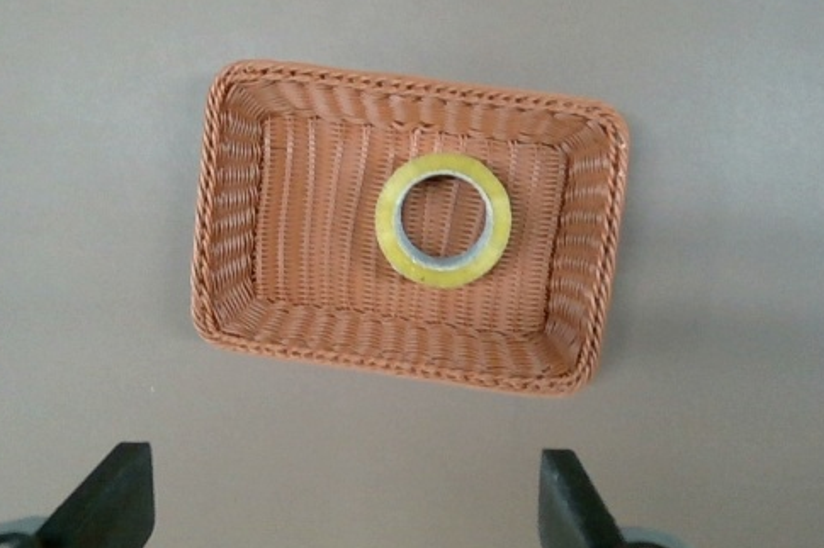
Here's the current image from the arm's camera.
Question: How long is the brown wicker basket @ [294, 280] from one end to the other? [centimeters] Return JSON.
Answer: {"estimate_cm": 34.3}

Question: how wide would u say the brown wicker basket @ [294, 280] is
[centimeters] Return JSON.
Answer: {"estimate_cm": 24.2}

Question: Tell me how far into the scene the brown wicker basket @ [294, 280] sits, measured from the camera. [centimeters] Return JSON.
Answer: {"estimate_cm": 61.0}

